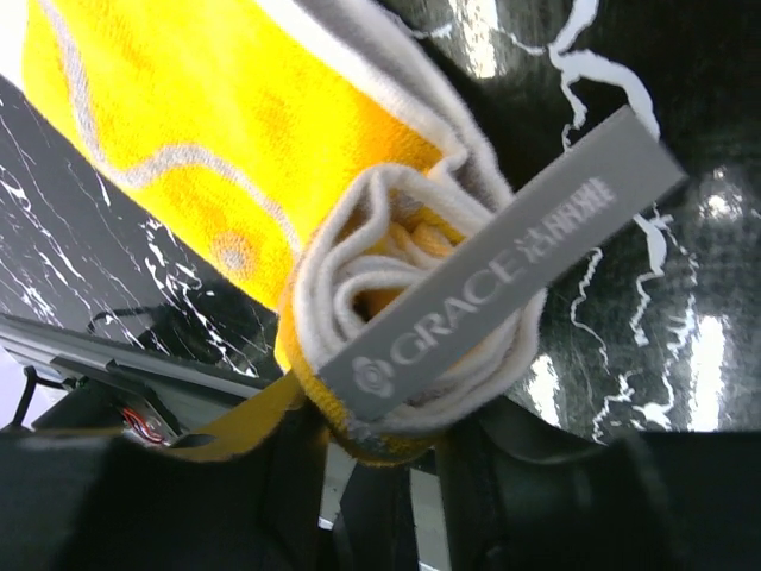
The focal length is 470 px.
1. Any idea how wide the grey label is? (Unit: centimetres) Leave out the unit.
1.6
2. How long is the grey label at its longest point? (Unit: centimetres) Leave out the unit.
7.9
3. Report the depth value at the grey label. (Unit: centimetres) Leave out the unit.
8.8
